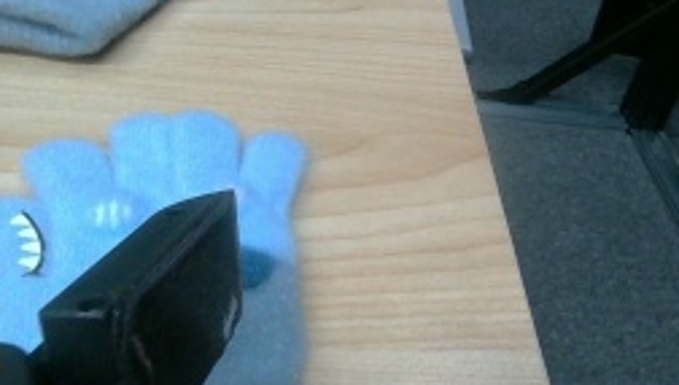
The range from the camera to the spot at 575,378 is 81.4 cm.
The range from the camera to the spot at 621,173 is 116.1 cm.
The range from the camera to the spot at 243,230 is 15.1 cm.
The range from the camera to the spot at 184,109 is 20.6 cm.
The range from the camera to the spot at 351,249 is 16.4 cm.
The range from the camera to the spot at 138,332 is 6.8 cm.
